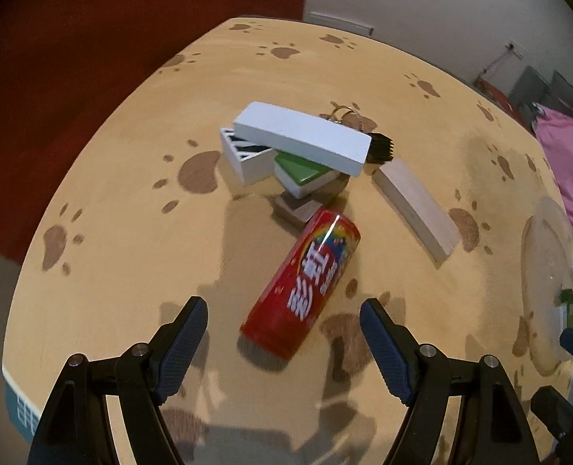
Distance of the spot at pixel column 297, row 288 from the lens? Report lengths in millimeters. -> It's about 126 millimeters away.
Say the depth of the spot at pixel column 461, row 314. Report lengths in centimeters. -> It's about 15.3 centimeters away.
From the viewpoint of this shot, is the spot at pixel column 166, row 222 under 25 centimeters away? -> yes
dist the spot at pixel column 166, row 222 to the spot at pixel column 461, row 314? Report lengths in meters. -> Estimated: 0.242 meters.
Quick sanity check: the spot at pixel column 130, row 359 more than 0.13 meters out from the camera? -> no
